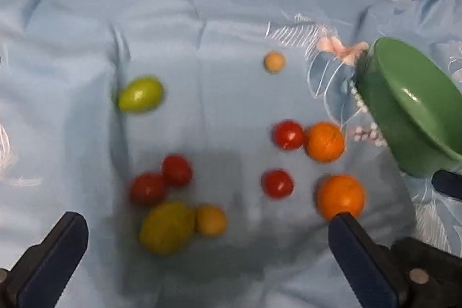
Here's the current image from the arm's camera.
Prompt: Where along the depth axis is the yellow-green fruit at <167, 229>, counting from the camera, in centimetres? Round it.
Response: 19 cm

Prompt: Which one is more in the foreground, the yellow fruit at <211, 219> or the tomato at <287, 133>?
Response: the yellow fruit

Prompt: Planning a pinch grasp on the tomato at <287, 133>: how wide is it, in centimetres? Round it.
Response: 3 cm

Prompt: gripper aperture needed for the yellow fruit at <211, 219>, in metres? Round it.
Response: 0.02 m

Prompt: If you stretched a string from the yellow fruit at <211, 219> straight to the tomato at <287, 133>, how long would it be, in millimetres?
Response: 117 mm

